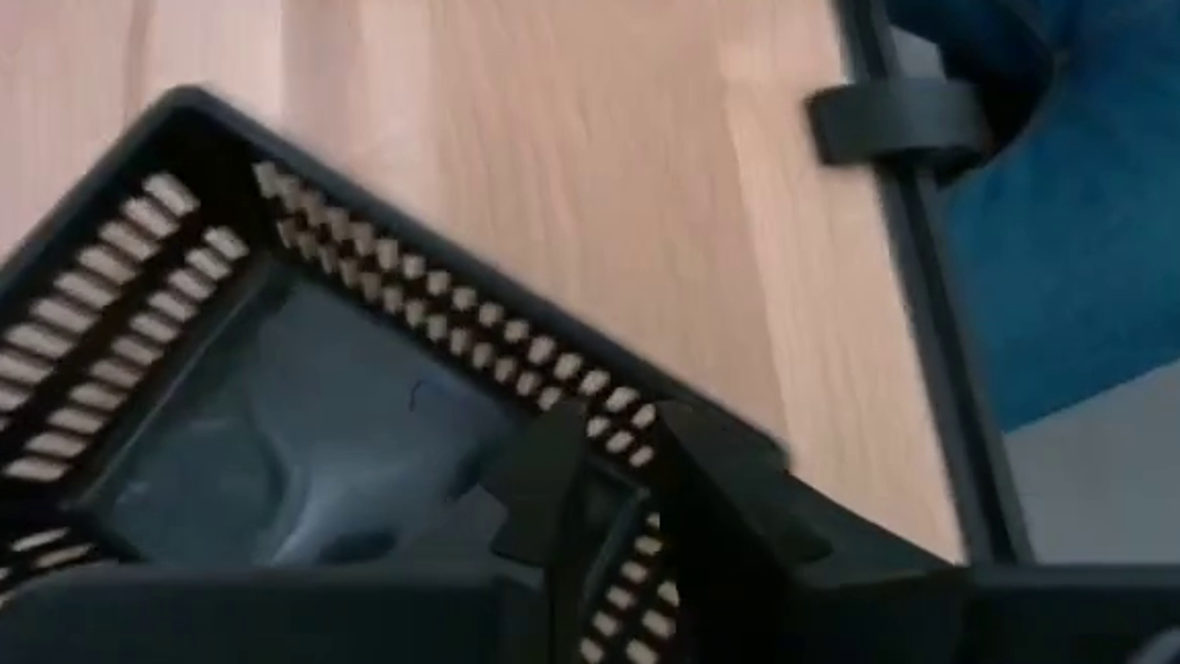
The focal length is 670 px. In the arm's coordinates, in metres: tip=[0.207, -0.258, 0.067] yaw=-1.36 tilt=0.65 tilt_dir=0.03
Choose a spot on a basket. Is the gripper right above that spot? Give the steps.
Basket: at (240, 417)
Spot straight below the gripper: (546, 471)
Offset right in the picture ~ -0.086 m
Offset up in the picture ~ 0.014 m
Picture right, in the arm's axes = (cos(yaw), sin(yaw)) = (cos(-1.36), sin(-1.36)) = (0.209, -0.978)
Picture up, in the arm's axes = (-sin(yaw), cos(yaw)) = (0.978, 0.209)
Move = offset right * picture right + offset up * picture up = -0.086 * (0.209, -0.978) + 0.014 * (0.978, 0.209) = (-0.004, 0.087) m
Target = tip + move = (0.207, -0.258) + (-0.004, 0.087) = (0.203, -0.171) m
Length of the move = sqrt((-0.004)**2 + 0.087**2) = 0.087 m
Lined up (within 0.02 m)? 0.087 >= 0.02, so no
